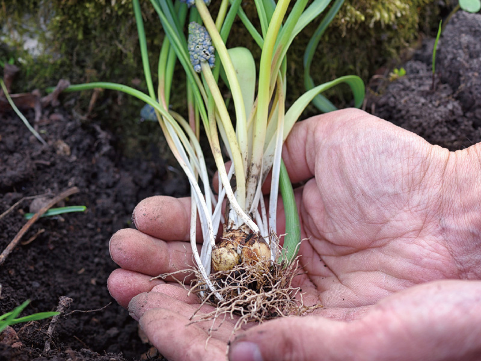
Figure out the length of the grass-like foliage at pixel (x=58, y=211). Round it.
It comes to about 0.04m.
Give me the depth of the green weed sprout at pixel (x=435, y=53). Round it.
0.28m, roughly.
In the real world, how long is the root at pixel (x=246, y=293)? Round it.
I'd guess 0.08m.
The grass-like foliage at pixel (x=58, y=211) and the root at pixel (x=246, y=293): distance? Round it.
About 0.12m, straight-line.
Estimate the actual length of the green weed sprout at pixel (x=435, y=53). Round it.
My estimate is 0.04m.
